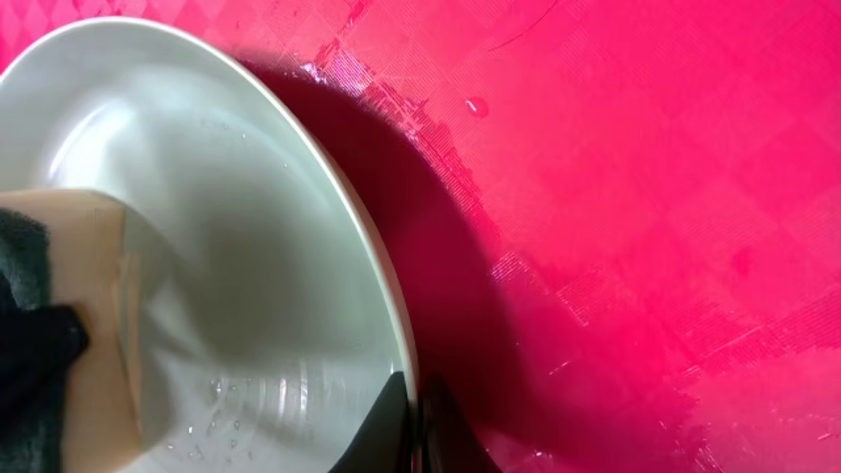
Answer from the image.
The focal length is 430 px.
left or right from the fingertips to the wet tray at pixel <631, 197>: right
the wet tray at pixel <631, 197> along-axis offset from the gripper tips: 6 millimetres
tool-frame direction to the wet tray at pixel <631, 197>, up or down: up
